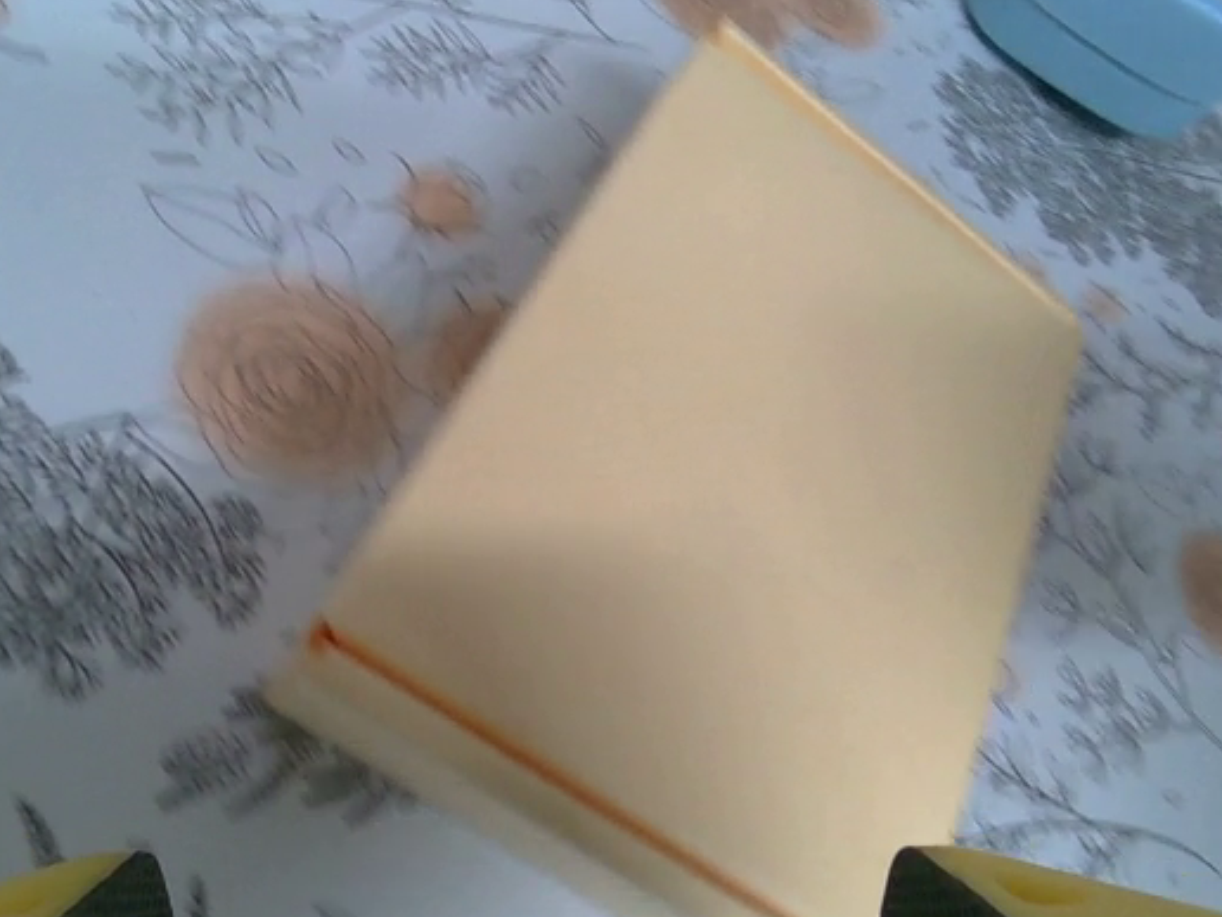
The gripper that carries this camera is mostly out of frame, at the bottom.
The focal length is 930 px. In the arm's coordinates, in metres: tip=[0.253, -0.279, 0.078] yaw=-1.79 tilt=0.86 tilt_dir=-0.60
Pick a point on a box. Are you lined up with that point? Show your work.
Box: at (740, 508)
Going straight down, the gripper lands at: (364, 887)
Offset right in the image ≈ 0.047 m
Offset up in the image ≈ 0.057 m
Image right, in the arm's axes = (cos(yaw), sin(yaw)) = (cos(-1.79), sin(-1.79)) = (-0.217, -0.976)
Image up, in the arm's axes = (-sin(yaw), cos(yaw)) = (0.976, -0.217)
Move = offset right * image right + offset up * image up = 0.047 * (-0.217, -0.976) + 0.057 * (0.976, -0.217) = (0.045, -0.058) m
Target = tip + move = (0.253, -0.279) + (0.045, -0.058) = (0.298, -0.337) m
Distance to move = sqrt(0.045^2 + (-0.058)^2) = 0.073 m
Lined up (within 0.02 m)? 0.073 >= 0.02, so no
